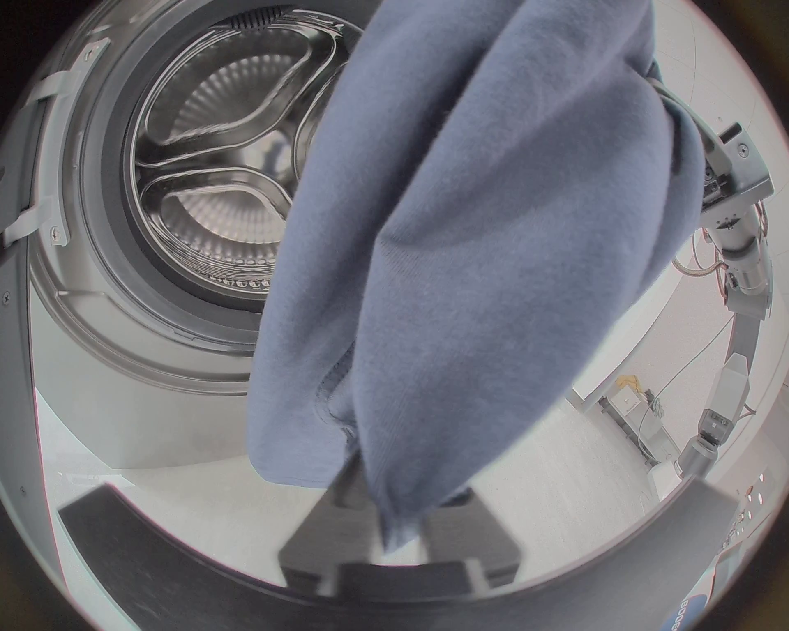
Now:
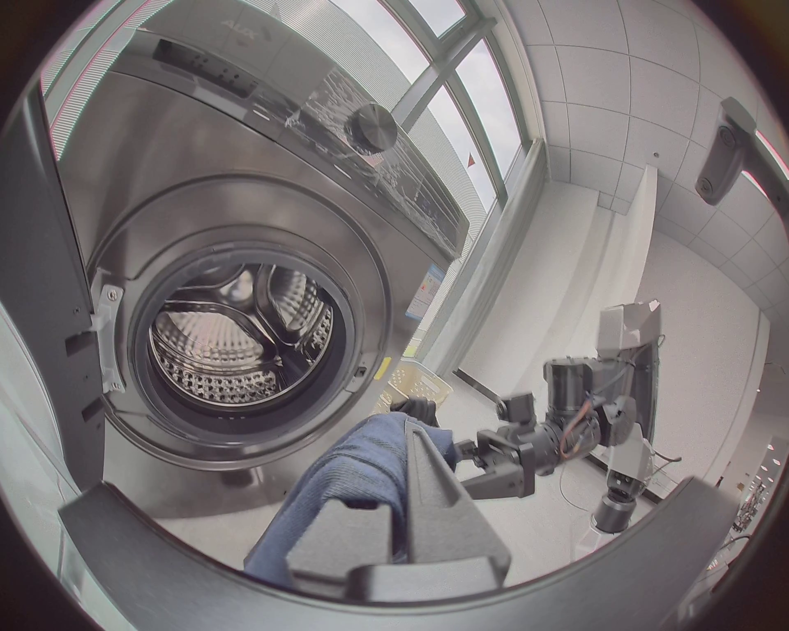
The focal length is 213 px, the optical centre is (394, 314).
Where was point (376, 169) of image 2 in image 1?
out of view
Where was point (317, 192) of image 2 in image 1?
out of view
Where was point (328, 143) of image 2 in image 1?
out of view
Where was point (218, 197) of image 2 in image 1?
out of view
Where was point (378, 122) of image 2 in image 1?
out of view
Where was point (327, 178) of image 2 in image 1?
out of view
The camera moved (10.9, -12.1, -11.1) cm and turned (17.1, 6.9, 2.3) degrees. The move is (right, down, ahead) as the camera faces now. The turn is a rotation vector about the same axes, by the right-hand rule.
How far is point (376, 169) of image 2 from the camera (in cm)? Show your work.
Same point in image 1: out of view, so can't triangulate
Depth: about 22.7 cm
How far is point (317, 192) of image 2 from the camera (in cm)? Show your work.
Same point in image 1: out of view, so can't triangulate
Depth: about 20.8 cm
